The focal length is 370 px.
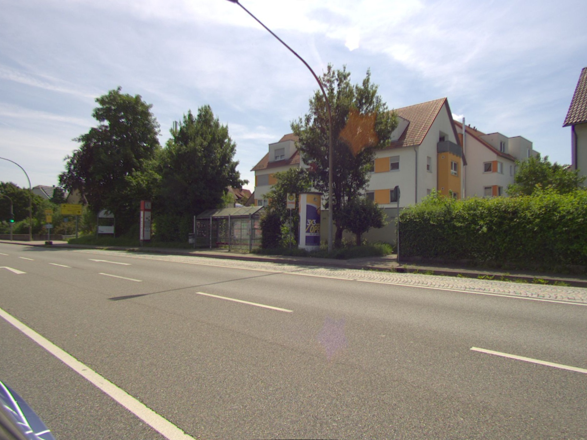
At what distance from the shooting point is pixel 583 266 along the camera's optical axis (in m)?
10.3

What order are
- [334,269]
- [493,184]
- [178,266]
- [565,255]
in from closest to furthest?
[565,255] < [334,269] < [178,266] < [493,184]

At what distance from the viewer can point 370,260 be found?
53.0 feet

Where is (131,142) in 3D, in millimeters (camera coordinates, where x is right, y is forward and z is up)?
(-16507, 37894, 7694)

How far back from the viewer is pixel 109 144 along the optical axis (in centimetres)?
3543

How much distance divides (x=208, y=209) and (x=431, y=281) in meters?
20.0

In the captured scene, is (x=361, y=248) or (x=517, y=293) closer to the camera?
(x=517, y=293)

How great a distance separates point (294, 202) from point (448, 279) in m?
10.6

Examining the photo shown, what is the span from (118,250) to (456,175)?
98.6 ft

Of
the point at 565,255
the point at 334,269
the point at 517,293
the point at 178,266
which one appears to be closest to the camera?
the point at 517,293

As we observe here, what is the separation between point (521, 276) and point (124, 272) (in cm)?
1292

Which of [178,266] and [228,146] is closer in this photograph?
[178,266]

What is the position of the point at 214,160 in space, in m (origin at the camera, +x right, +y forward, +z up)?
(-5.56, 25.95, 4.07)

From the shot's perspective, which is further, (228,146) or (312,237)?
(228,146)

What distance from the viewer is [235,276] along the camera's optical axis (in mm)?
11607

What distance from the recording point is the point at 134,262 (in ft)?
58.0

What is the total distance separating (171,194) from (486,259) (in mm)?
21544

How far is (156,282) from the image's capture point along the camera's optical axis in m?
10.7

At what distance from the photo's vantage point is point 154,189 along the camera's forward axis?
27661mm

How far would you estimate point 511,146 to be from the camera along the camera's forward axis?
4548 centimetres

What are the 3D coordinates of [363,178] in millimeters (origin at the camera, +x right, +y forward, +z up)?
(3751, 19622, 2178)

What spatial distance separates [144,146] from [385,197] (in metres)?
23.5

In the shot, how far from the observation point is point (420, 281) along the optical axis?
32.0 ft
